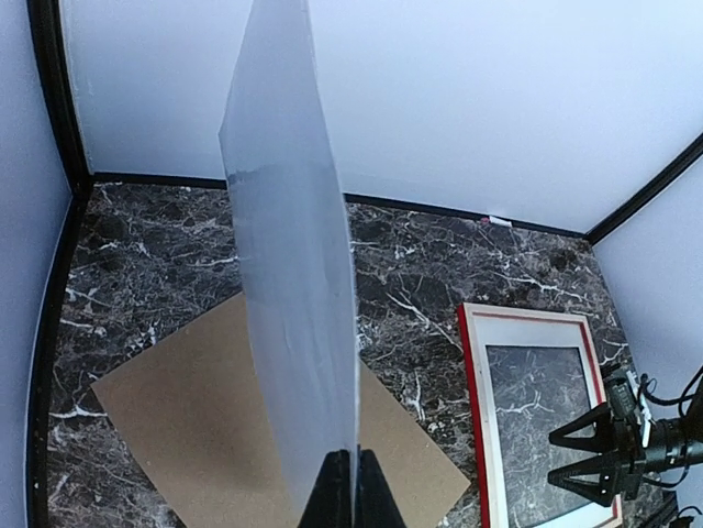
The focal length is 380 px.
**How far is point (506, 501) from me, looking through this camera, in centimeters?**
It's 44.3 centimeters away.

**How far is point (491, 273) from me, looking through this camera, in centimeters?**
It's 65.9 centimeters away.

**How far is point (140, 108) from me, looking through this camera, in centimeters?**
It's 43.8 centimeters away.

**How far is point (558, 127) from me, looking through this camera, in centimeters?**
It's 55.4 centimeters away.

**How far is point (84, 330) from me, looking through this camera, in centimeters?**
It's 38.6 centimeters away.

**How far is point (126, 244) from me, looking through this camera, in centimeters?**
It's 46.1 centimeters away.

